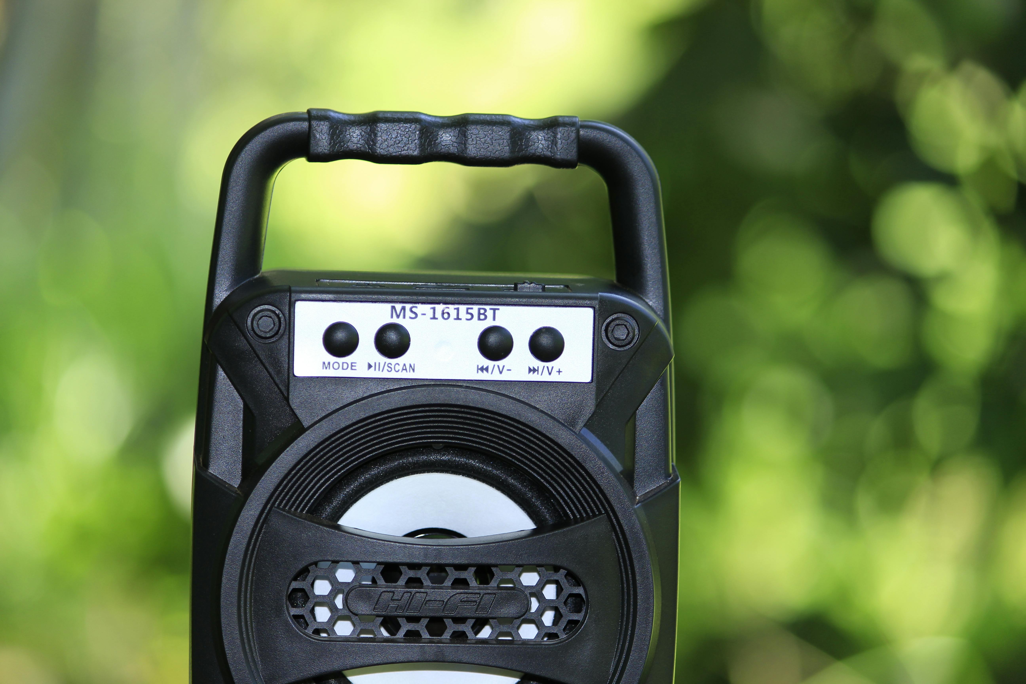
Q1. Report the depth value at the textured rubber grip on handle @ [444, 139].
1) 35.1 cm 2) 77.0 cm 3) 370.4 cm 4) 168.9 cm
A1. 1) 35.1 cm

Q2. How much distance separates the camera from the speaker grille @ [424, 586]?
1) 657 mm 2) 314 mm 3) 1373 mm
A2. 2) 314 mm

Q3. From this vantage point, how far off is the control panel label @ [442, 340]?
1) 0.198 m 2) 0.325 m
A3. 2) 0.325 m

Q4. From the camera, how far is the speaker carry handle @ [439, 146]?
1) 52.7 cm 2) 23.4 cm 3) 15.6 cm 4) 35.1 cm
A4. 4) 35.1 cm

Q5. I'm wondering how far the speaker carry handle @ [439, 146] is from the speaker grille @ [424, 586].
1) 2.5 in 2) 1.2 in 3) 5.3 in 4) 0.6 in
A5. 3) 5.3 in

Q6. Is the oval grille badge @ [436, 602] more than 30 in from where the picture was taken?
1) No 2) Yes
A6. 1) No

